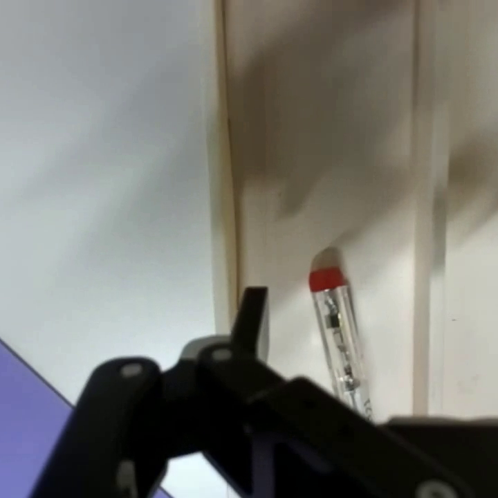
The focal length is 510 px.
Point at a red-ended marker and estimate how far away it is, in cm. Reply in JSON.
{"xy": [341, 332], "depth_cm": 23.2}
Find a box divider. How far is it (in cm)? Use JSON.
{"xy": [424, 207], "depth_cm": 22.5}
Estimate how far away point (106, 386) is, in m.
0.102
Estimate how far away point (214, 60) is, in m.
0.203
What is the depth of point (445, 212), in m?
0.225
